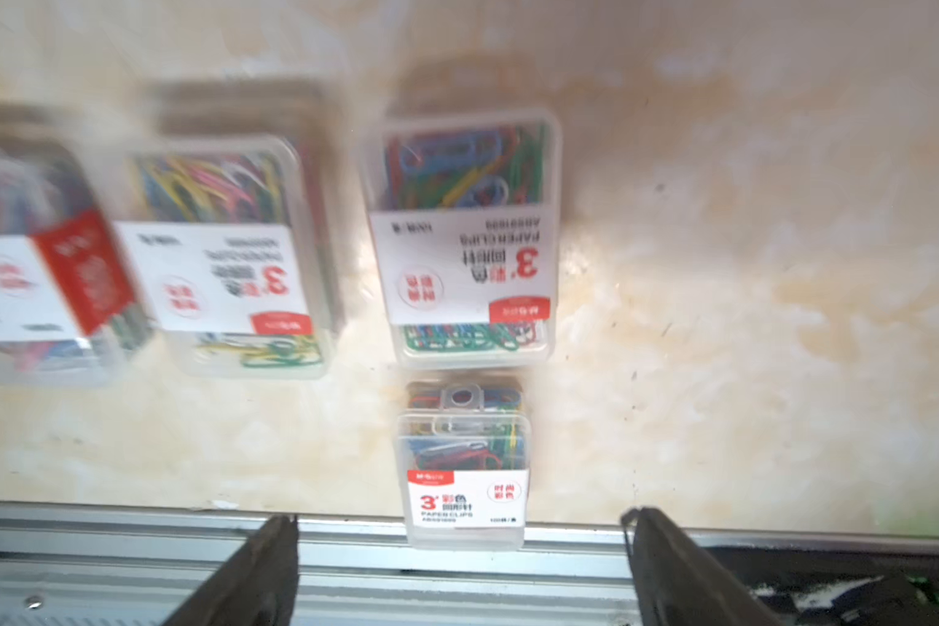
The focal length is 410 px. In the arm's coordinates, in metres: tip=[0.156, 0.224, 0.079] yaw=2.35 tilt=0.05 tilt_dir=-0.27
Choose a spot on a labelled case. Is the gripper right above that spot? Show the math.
Labelled case: pixel (463, 429)
Where the gripper would land: (471, 355)
Gap right in the picture ~ -0.003 m
Gap up in the picture ~ -0.020 m
Picture right, in the arm's axes = (cos(yaw), sin(yaw)) = (cos(2.35), sin(2.35)) = (-0.703, 0.711)
Picture up, in the arm's axes = (-sin(yaw), cos(yaw)) = (-0.711, -0.703)
Move = gap right * picture right + gap up * picture up = -0.003 * (-0.703, 0.711) + (-0.020) * (-0.711, -0.703) = (0.016, 0.012) m
Target = tip + move = (0.156, 0.224) + (0.016, 0.012) = (0.172, 0.236) m
Length of the move = sqrt(0.016**2 + 0.012**2) = 0.02000 m
Lined up (within 0.02 m)? 0.02000 >= 0.02, so no
